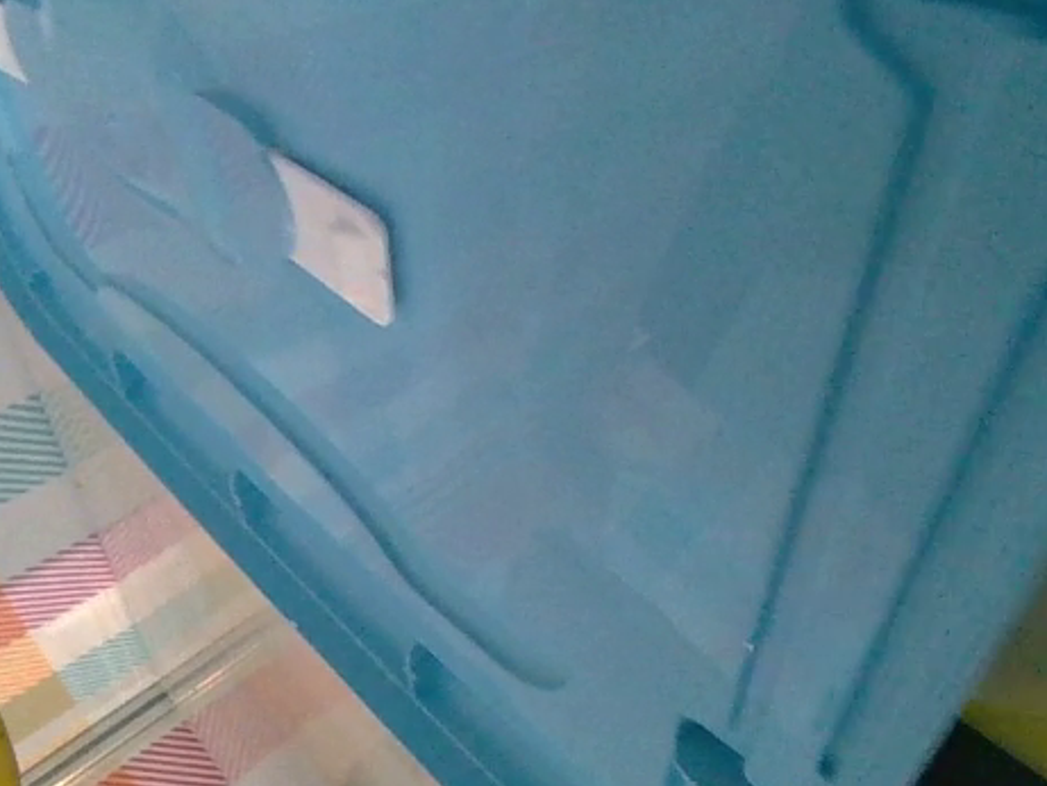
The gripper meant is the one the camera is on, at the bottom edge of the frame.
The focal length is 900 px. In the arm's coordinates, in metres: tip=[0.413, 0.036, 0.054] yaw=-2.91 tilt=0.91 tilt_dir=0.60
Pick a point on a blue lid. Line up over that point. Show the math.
Blue lid: at (630, 282)
Where the gripper would land: (679, 567)
Error right in the image ≈ -0.013 m
Error up in the image ≈ 0.036 m
Image right, in the arm's axes = (cos(yaw), sin(yaw)) = (cos(-2.91), sin(-2.91)) = (-0.973, -0.230)
Image up, in the arm's axes = (-sin(yaw), cos(yaw)) = (0.230, -0.973)
Move = error right × image right + error up × image up = -0.013 × (-0.973, -0.230) + 0.036 × (0.230, -0.973) = (0.021, -0.032) m
Goal = tip + move = (0.413, 0.036) + (0.021, -0.032) = (0.434, 0.004) m
Distance to move = √(0.021² + (-0.032)²) = 0.038 m
Lined up to begin with (within 0.02 m)? 0.038 ≥ 0.02, so no
